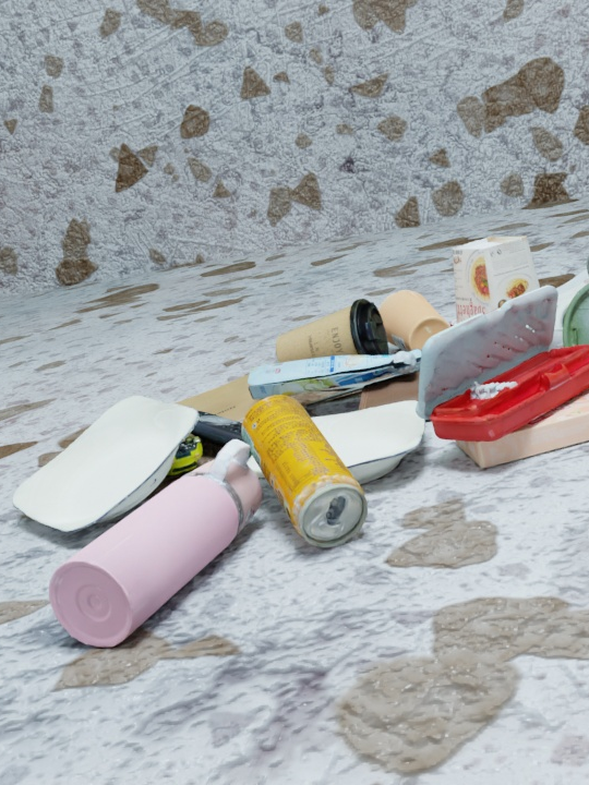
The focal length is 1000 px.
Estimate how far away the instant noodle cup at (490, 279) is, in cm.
132.9
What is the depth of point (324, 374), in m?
1.089
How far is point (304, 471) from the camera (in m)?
0.766
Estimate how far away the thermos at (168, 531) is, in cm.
73.6
